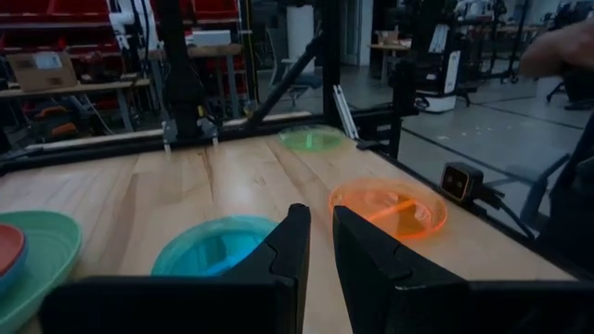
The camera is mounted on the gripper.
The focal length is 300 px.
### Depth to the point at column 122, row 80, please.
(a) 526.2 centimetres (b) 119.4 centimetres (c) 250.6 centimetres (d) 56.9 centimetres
c

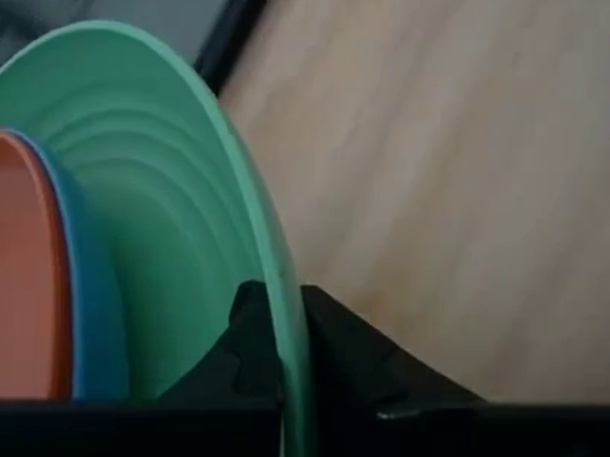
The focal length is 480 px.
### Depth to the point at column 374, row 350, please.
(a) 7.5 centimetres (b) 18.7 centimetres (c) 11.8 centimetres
a

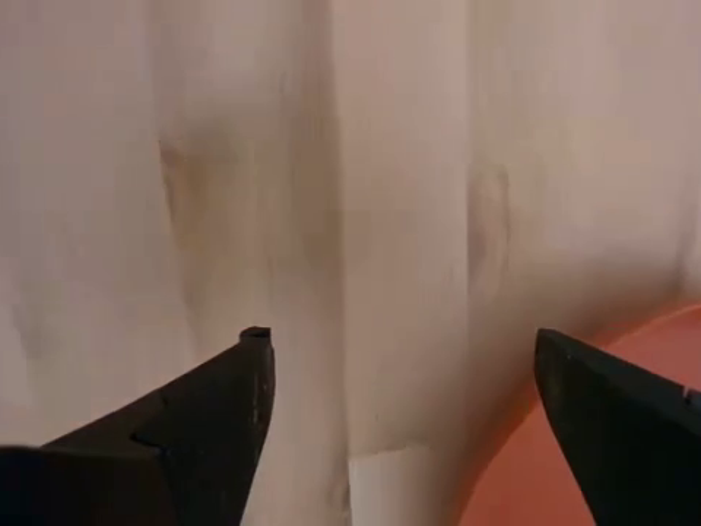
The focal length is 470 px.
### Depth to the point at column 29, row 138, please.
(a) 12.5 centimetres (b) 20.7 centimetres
a

